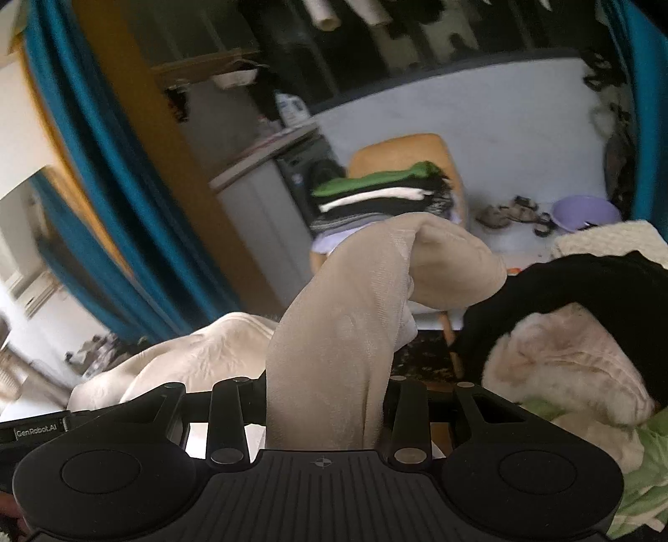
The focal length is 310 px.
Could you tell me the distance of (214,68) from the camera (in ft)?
5.597

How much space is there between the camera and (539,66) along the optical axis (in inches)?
42.38

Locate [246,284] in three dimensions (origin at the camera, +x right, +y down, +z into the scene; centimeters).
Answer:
(-41.2, -2.4, 175.6)

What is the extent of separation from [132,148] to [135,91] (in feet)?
1.205

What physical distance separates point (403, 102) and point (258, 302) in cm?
152.9

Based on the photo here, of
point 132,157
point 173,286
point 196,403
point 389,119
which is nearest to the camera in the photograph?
point 196,403

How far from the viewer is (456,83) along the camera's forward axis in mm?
1419

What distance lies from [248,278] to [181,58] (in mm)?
1521

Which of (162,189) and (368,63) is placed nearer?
(162,189)

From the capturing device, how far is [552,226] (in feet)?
5.035

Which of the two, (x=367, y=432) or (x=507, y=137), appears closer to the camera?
(x=367, y=432)

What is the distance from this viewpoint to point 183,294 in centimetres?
150.7

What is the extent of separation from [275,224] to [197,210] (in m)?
0.637

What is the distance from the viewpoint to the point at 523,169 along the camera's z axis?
156.6 cm

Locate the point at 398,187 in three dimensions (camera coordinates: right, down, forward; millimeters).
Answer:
(257, -329, 963)

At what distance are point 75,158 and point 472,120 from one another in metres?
2.171

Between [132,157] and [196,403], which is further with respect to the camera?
[132,157]

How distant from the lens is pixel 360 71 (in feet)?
5.450

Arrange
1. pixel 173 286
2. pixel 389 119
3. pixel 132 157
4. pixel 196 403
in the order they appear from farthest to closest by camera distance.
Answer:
pixel 389 119, pixel 173 286, pixel 132 157, pixel 196 403

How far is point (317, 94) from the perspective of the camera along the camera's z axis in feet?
6.260

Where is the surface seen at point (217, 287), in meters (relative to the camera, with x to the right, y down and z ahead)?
(-0.512, -0.005, 1.519)

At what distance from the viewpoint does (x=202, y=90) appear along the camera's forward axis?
5.644ft

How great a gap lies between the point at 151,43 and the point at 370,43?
1369 millimetres
